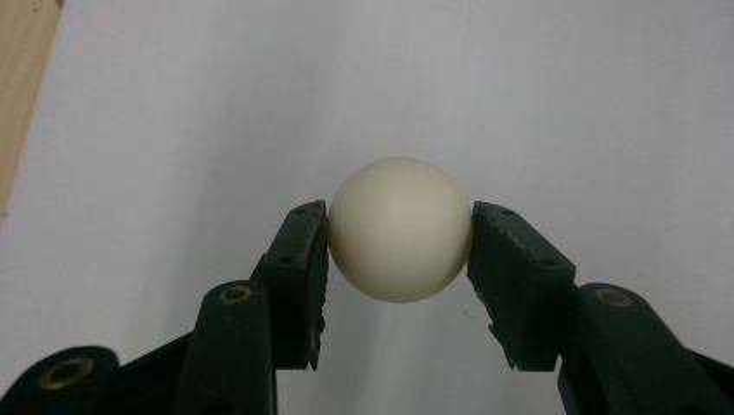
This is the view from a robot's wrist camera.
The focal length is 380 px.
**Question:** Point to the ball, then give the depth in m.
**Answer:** column 399, row 230, 0.08 m

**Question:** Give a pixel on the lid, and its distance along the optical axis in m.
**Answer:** This photo doesn't show any lid.

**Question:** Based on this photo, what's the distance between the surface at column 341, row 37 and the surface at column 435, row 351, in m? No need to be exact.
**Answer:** I'd say 0.17 m.

